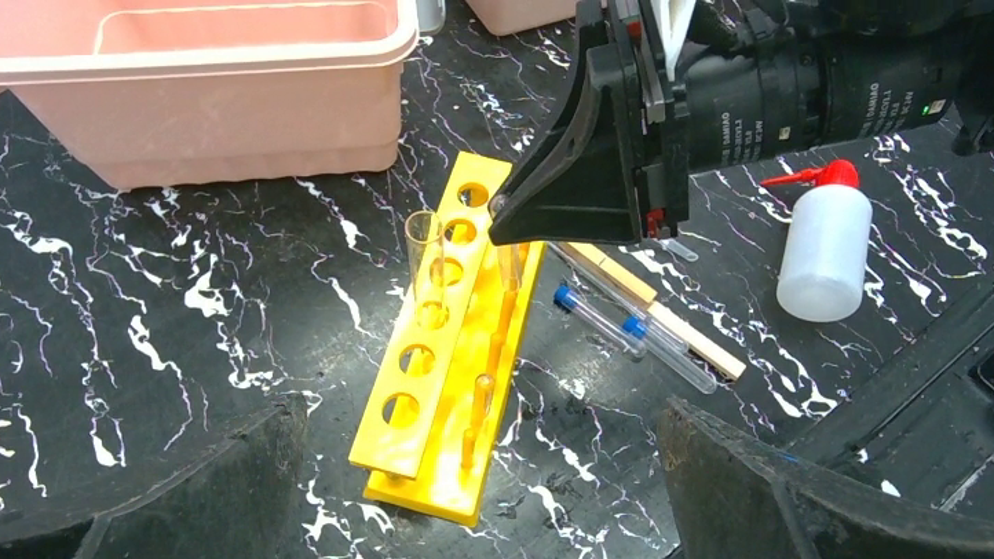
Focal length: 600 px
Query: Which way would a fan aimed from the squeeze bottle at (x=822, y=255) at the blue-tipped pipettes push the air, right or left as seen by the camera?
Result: left
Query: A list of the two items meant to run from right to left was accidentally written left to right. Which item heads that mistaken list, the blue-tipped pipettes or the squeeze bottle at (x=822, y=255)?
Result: the blue-tipped pipettes
